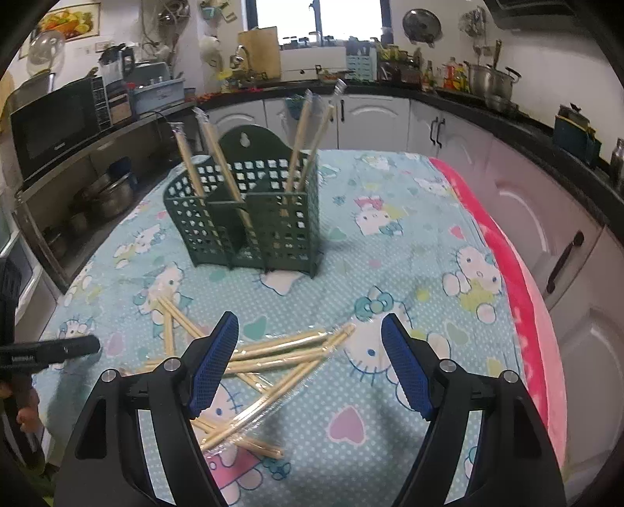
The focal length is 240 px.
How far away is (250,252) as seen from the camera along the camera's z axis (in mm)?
285

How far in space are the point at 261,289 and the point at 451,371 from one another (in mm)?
229

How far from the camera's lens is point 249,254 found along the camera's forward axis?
0.287m

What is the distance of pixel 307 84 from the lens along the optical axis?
1.200 metres

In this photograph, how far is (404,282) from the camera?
25.9 cm

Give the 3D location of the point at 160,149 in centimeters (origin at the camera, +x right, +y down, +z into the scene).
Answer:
(-94.0, -66.7, 117.8)

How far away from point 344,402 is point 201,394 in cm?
14.2

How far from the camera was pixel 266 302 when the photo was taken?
25.5cm

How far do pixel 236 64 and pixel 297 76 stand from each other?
0.506 meters

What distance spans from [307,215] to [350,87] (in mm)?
1208

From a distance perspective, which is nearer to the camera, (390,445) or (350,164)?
(390,445)

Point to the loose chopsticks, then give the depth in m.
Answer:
(272, 351), 0.203 m

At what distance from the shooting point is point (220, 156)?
25.7 centimetres

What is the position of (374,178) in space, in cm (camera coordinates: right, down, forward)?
(13.2, -16.1, 46.2)

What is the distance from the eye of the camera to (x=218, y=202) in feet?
0.771

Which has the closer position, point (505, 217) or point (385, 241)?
point (385, 241)

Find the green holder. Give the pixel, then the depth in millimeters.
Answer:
(249, 218), 241 millimeters

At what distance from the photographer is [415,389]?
0.238 ft

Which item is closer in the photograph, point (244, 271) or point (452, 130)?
point (244, 271)
